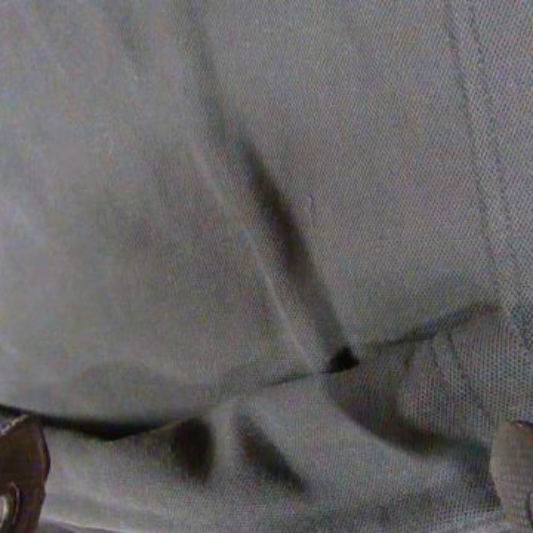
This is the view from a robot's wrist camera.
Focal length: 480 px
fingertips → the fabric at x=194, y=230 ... 81 mm
